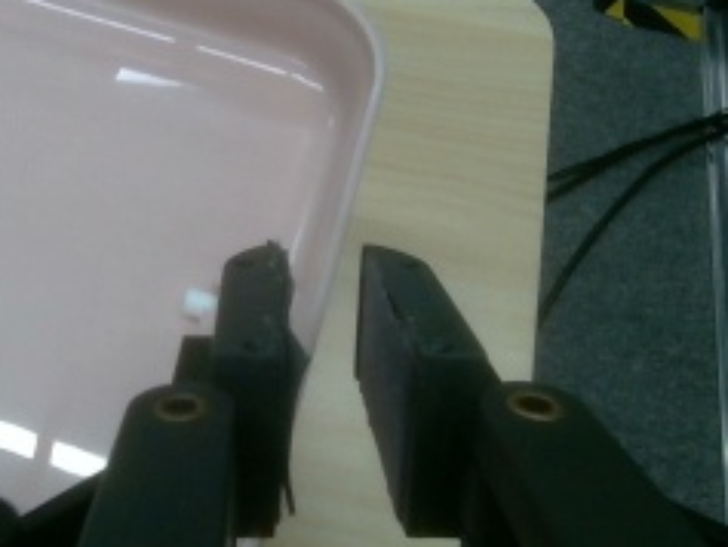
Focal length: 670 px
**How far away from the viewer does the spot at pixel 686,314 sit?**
0.958m.

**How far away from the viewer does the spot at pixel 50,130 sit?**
0.200m.

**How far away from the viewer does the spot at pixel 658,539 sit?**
0.056m.

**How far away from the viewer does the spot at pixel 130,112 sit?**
0.205m.

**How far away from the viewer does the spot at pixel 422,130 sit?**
0.268m.

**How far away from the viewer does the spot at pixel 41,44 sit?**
0.206m.

